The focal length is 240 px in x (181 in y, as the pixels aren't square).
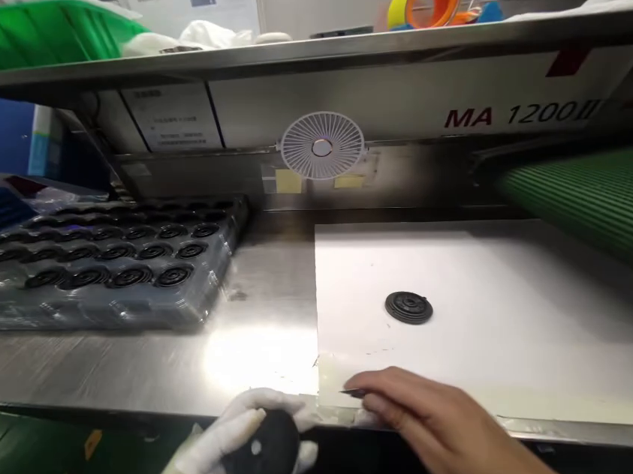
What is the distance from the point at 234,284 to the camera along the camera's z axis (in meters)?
0.42

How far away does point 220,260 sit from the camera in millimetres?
425

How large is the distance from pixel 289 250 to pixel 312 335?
235 millimetres

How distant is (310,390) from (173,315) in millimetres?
214

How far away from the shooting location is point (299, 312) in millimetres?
369

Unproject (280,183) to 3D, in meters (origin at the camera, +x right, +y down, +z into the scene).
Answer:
(-0.097, -0.188, 0.613)

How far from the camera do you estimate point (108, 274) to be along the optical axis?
355 mm

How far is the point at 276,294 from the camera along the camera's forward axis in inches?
15.79

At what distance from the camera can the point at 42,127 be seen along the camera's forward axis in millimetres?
408

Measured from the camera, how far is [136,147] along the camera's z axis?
57.0 cm

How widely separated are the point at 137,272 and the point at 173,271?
63 millimetres

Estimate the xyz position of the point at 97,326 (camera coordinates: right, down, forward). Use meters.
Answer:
(-0.330, 0.178, 0.320)

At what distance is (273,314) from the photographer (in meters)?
0.36

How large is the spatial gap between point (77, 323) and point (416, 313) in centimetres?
50.3

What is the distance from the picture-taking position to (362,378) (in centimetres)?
21.0

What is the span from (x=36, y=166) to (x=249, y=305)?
1.938ft

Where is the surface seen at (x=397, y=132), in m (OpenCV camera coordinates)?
(0.191, -0.335, 0.588)
